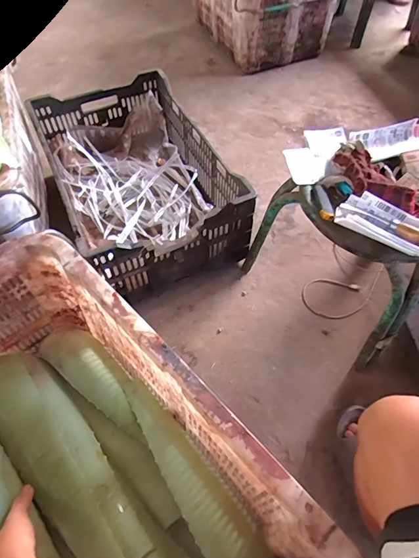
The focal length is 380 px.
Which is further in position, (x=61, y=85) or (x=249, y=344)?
(x=61, y=85)

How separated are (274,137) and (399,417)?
121.4 cm

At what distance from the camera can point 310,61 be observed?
5.802 ft

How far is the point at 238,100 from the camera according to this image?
1.57m

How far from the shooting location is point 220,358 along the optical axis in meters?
0.88

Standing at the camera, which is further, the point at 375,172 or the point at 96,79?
the point at 96,79

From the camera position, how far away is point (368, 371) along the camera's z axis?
2.796 ft

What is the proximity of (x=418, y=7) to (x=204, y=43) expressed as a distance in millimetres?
987

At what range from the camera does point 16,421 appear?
604mm

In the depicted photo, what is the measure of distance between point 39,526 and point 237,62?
175.8 centimetres

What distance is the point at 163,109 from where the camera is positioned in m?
1.18

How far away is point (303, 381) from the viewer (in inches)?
33.89

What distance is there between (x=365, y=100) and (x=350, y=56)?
33.9 centimetres

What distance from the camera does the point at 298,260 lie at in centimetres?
103.4

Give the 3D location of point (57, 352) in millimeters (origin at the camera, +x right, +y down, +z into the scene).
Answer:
(-284, 138, 702)

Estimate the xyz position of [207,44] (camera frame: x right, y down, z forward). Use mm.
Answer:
(-8, -1181, 1895)

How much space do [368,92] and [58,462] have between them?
180.4 cm

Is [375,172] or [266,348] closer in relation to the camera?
[375,172]

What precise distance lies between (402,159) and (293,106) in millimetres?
918

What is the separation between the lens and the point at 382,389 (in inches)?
33.63

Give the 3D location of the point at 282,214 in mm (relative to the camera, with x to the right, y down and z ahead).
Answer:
(222, -198, 1147)

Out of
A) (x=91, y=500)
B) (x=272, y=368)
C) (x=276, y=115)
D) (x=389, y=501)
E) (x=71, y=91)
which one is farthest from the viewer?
(x=71, y=91)

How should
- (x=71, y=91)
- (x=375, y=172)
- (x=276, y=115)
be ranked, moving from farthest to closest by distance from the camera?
(x=71, y=91)
(x=276, y=115)
(x=375, y=172)
